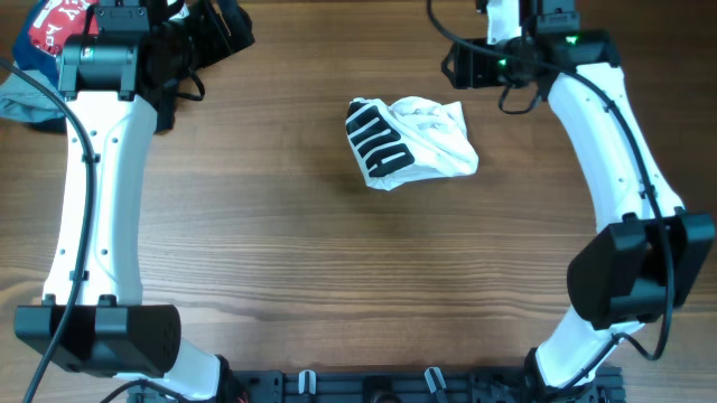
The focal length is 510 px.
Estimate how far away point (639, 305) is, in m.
0.479
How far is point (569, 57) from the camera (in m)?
0.532
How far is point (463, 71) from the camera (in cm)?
71.7
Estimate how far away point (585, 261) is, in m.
0.491
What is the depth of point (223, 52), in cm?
60.1
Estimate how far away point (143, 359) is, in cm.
43.6
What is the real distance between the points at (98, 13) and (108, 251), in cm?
23.1
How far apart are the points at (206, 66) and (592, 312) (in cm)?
50.6
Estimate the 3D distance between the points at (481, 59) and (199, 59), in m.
0.369
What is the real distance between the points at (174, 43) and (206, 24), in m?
0.073
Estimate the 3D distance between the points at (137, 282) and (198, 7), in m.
0.328
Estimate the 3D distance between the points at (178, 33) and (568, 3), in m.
0.437
